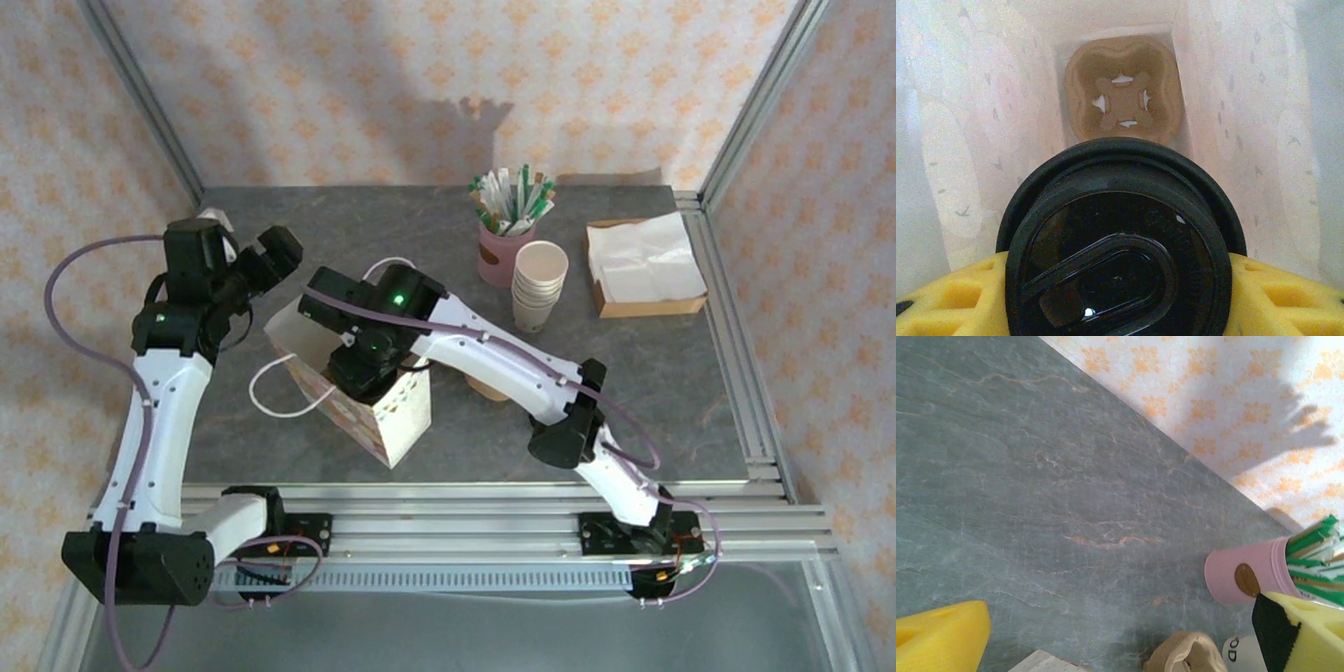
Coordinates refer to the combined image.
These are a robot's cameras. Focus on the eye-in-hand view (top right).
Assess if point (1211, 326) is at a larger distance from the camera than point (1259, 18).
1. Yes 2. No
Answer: 2.
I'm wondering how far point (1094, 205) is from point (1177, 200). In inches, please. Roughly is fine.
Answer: 1 in.
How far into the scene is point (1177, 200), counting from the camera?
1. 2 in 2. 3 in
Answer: 2.
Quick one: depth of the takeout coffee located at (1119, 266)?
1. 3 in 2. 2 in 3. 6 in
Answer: 1.
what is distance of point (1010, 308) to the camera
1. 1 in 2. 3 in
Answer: 2.
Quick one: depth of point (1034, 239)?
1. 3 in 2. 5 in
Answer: 1.
